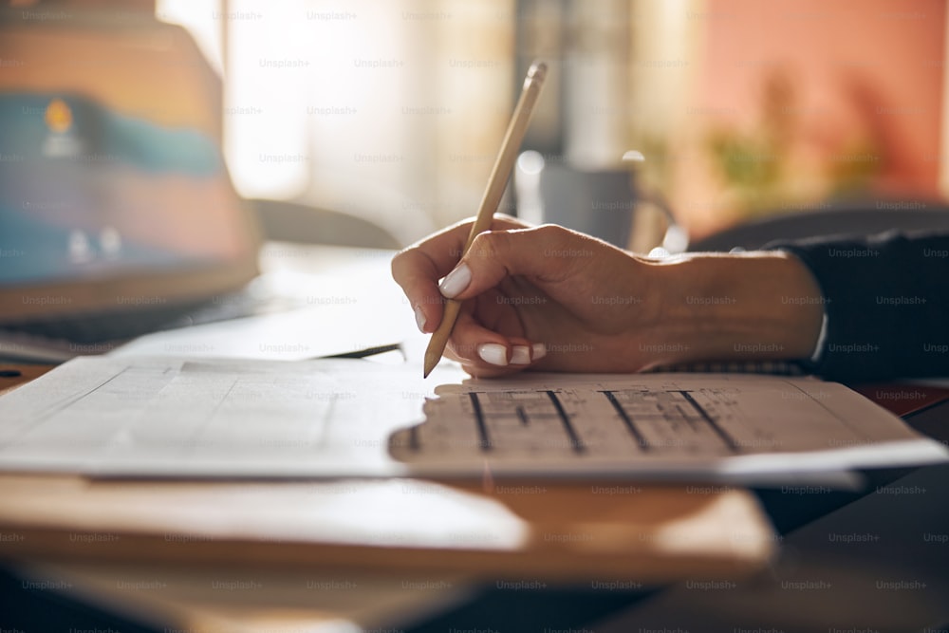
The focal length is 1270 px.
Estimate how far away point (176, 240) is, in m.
0.90
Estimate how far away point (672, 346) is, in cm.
65.0
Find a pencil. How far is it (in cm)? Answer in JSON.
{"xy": [492, 198], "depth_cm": 62.9}
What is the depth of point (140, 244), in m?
0.87
